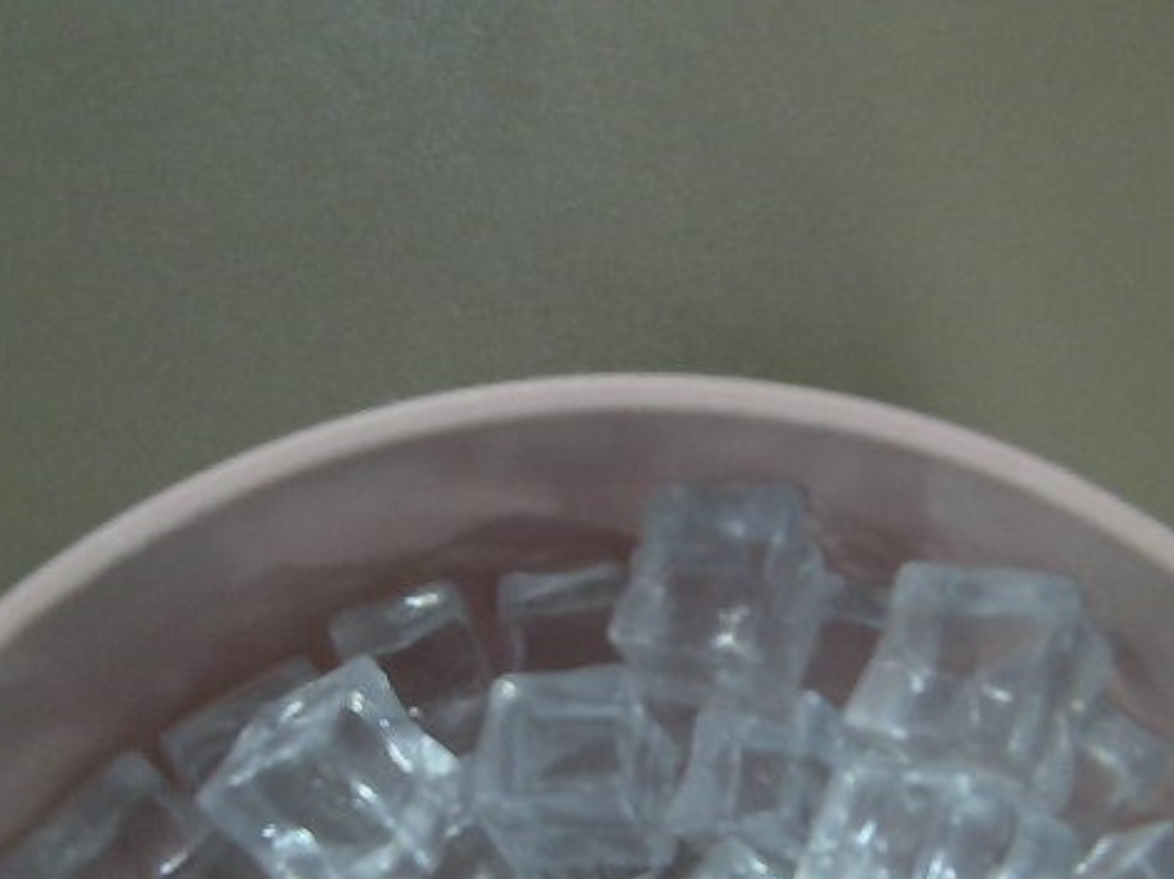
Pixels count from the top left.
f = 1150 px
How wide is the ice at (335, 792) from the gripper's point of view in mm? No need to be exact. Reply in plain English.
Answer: The span of the ice at (335, 792) from edge to edge is 29 millimeters.
